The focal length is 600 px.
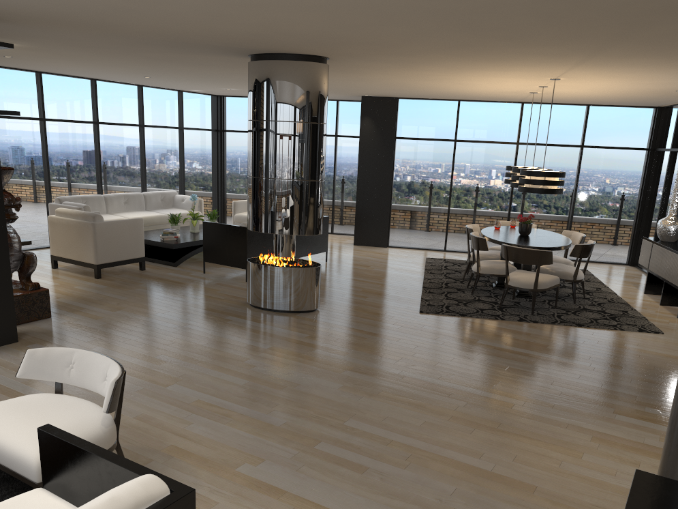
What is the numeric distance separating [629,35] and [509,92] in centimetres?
479

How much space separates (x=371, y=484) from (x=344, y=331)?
2899mm

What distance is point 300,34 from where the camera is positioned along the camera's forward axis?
519 cm

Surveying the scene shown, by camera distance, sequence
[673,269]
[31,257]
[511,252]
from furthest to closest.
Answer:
[673,269] → [511,252] → [31,257]

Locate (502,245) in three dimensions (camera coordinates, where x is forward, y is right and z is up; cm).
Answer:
(737, 199, 10)

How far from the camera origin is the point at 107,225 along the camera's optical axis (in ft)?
26.4

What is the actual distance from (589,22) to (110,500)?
4.09 m

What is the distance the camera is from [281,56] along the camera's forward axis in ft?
20.9

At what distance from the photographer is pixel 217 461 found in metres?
3.53

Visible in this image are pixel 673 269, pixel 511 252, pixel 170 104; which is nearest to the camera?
pixel 511 252

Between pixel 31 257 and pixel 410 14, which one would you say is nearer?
pixel 410 14

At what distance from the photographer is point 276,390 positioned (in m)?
4.63

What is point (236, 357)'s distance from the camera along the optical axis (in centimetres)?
531

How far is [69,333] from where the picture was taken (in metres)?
5.76

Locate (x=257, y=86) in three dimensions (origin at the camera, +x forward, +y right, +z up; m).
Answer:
(6.51, -0.86, 1.75)

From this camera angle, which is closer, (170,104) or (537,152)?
(537,152)

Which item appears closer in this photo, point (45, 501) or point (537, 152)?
point (45, 501)

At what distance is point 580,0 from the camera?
3609mm

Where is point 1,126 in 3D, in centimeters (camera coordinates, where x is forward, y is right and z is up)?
(922, -505, 189)

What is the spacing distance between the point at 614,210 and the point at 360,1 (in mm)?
8507

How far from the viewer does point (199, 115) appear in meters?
12.6

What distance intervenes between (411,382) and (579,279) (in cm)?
395

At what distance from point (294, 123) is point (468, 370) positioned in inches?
122
